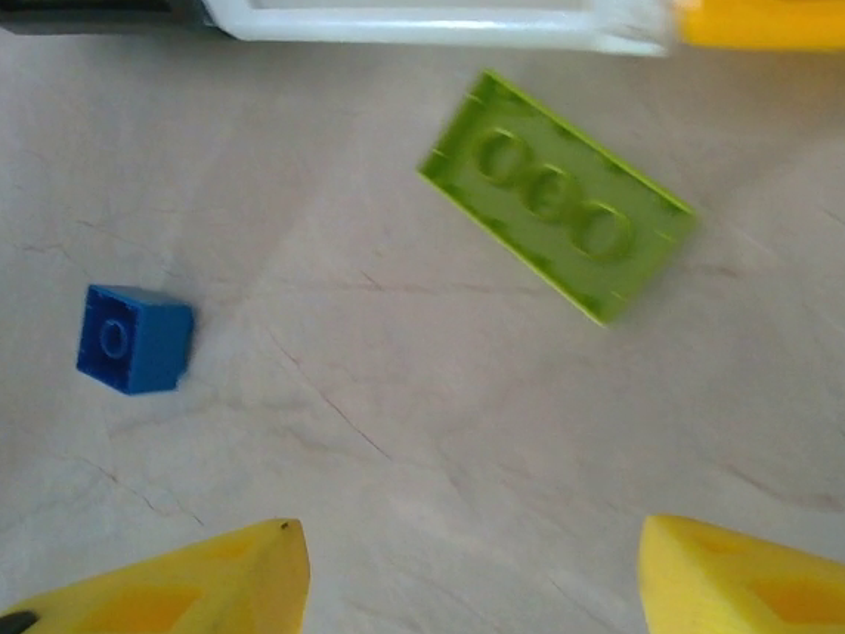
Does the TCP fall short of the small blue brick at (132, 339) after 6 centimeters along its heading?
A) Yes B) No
A)
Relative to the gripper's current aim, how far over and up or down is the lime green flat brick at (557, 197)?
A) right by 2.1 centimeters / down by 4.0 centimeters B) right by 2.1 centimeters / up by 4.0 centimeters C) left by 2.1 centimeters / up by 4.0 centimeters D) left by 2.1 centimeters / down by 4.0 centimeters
B)
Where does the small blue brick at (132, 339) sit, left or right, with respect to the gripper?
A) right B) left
B)
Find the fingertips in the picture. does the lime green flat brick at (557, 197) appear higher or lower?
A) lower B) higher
B)
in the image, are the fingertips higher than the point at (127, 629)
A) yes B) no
A)
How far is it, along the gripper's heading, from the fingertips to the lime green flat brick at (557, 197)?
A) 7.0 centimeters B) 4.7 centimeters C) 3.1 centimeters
A)
